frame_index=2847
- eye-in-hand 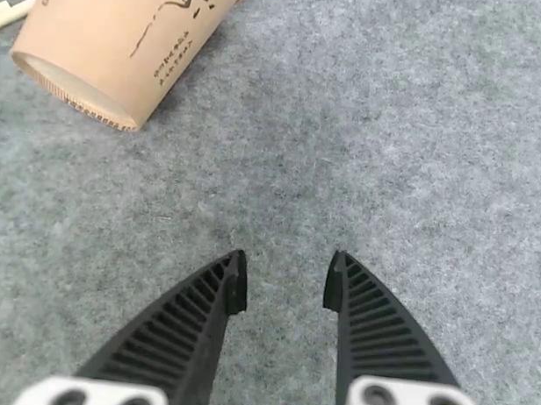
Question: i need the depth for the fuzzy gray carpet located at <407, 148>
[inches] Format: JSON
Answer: {"estimate_in": 7.8}

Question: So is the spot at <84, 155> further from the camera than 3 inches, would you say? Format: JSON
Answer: {"estimate": true}

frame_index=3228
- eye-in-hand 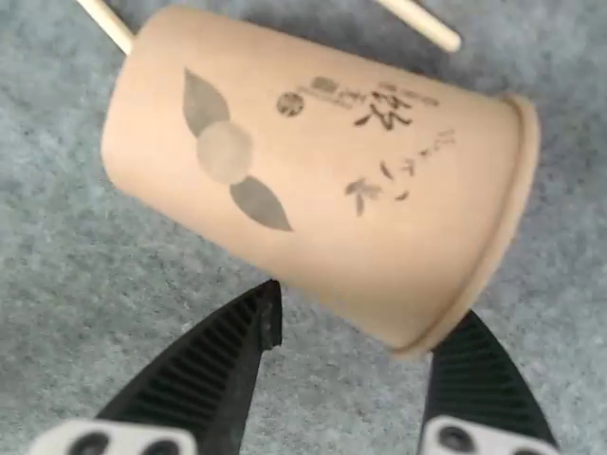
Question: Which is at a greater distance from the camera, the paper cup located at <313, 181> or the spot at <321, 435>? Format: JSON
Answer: {"estimate": "spot at <321, 435>"}

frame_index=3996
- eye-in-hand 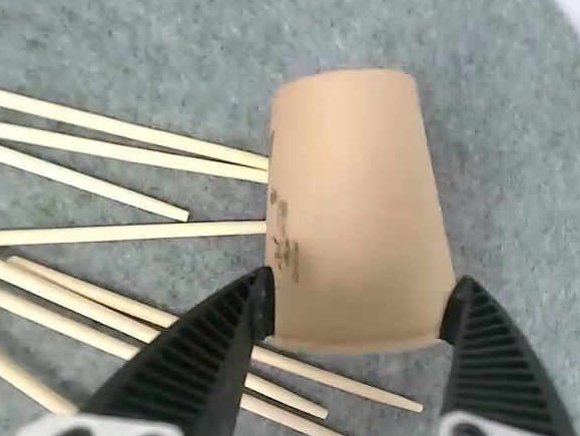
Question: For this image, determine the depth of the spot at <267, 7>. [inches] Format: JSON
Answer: {"estimate_in": 7.5}

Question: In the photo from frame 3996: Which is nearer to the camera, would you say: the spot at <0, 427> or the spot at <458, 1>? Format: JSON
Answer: {"estimate": "spot at <0, 427>"}

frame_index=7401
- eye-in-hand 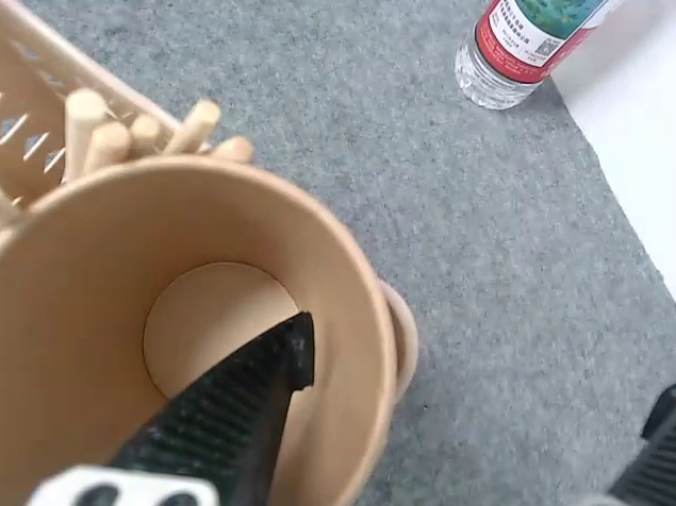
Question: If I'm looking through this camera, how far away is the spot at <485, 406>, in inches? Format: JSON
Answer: {"estimate_in": 10.8}

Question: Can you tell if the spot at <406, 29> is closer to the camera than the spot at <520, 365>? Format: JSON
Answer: {"estimate": false}

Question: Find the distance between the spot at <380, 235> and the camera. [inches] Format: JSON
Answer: {"estimate_in": 11.3}

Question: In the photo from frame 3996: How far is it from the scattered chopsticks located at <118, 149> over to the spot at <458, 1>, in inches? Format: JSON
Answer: {"estimate_in": 6.8}

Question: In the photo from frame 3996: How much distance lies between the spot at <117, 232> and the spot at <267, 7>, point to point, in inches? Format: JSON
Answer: {"estimate_in": 4.4}

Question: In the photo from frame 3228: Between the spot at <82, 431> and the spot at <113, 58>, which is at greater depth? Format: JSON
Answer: {"estimate": "spot at <113, 58>"}

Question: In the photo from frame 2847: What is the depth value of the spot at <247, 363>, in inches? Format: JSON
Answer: {"estimate_in": 6.3}

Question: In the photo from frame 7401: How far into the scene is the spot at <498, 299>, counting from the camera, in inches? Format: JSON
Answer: {"estimate_in": 11.7}

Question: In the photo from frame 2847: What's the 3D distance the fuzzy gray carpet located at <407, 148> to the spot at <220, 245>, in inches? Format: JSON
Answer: {"estimate_in": 4.1}

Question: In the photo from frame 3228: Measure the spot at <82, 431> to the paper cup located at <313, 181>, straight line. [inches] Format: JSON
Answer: {"estimate_in": 2.5}

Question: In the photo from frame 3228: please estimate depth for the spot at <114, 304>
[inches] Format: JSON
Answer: {"estimate_in": 7.1}

